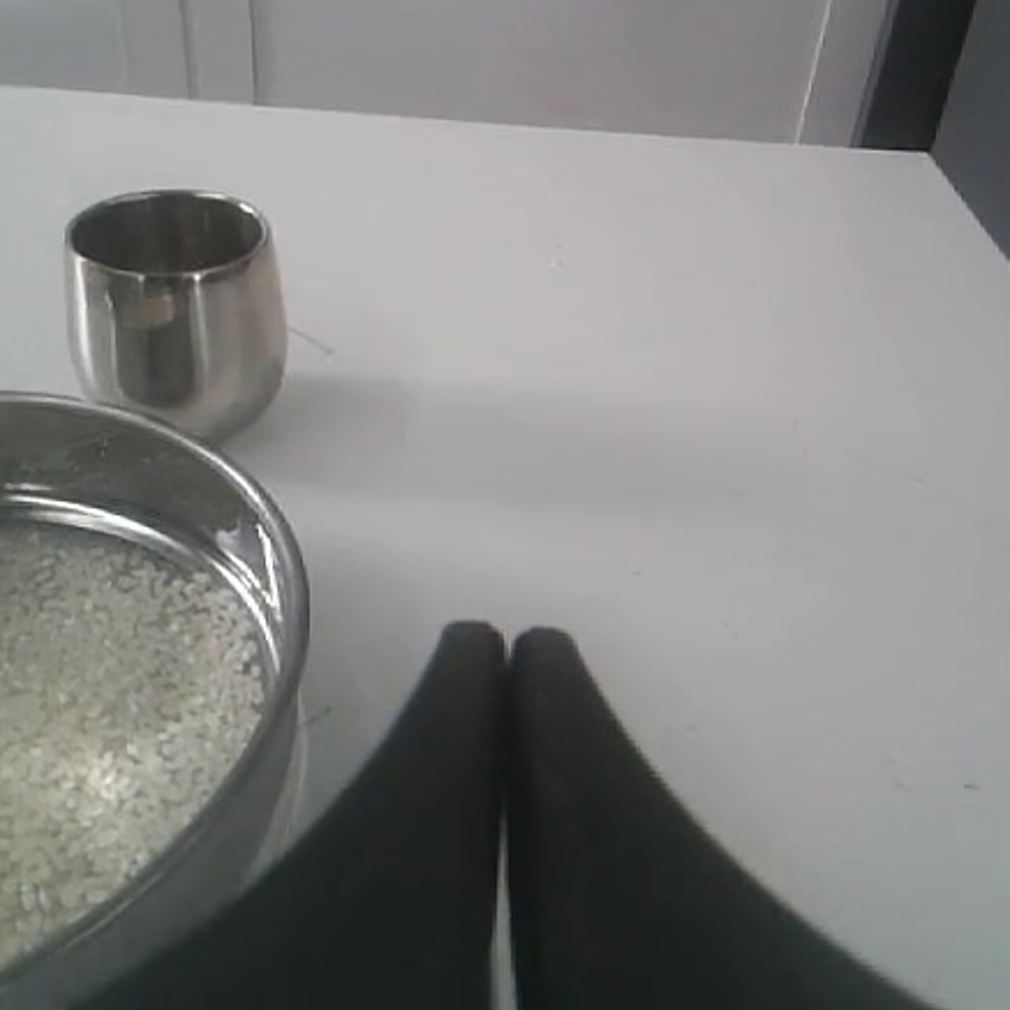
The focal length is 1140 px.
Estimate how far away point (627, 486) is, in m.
0.424
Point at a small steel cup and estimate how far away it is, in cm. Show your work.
Position in the image: (174, 276)
Opposite edges: (69, 320), (284, 309)
Apparent size = sqrt((284 - 69)^2 + (320 - 309)^2) = 215 px
Actual size: about 7.3 cm
Distance from the camera = focal length * actual size / apparent size = 1140 * 7.3 / 215 = 38.7 cm
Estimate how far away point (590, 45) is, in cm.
110.6
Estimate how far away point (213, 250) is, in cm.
43.0
